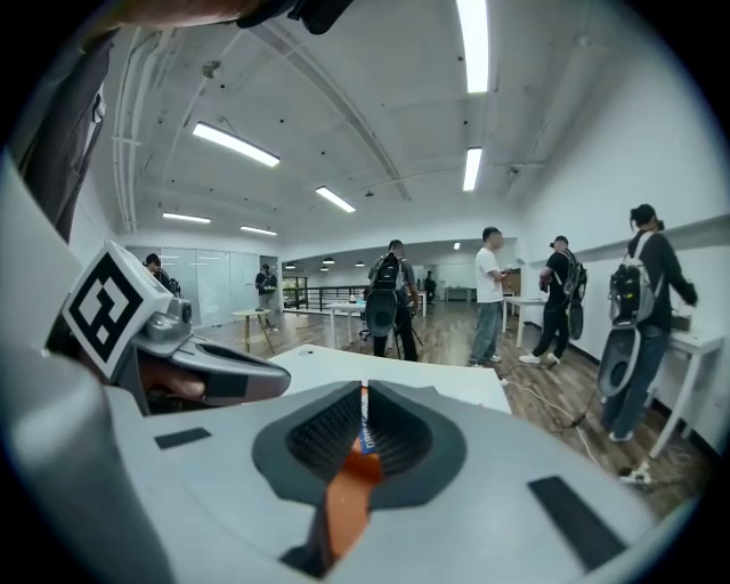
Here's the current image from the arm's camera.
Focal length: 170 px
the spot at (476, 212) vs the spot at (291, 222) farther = spot at (291, 222)
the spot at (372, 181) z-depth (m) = 3.75
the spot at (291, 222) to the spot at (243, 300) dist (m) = 3.23
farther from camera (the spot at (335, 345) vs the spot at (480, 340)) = spot at (335, 345)
